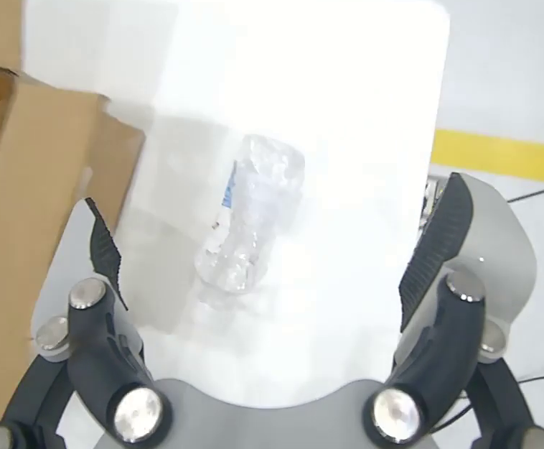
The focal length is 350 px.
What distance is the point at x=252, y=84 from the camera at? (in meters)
0.36 m
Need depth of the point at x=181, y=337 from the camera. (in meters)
0.38 m
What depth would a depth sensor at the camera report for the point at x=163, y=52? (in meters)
0.38 m
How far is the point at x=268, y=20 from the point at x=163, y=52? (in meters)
0.13 m
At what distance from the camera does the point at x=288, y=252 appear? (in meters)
0.35 m
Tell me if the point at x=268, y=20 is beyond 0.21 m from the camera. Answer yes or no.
yes
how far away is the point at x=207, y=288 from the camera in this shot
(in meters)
0.38 m
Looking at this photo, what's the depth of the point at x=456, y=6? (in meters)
0.83 m
